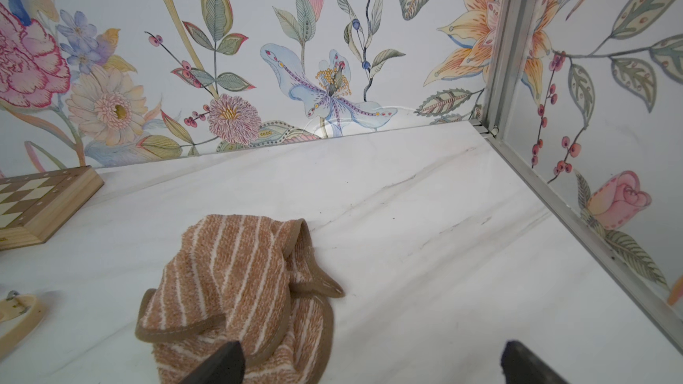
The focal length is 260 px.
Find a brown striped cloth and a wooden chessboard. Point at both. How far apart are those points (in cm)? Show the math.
Brown striped cloth: pixel (245, 288), depth ≈ 18.5 cm
Wooden chessboard: pixel (59, 194), depth ≈ 33.8 cm
Offset across the image ≈ 31.9 cm
Depth offset = 33.8 - 18.5 = 15.3 cm
Distance = √(offset across the image² + depth offset²) = √(31.9² + 15.3²) = 35.4 cm
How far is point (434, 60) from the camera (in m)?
0.447
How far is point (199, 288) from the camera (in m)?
0.185
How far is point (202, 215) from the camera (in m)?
0.327
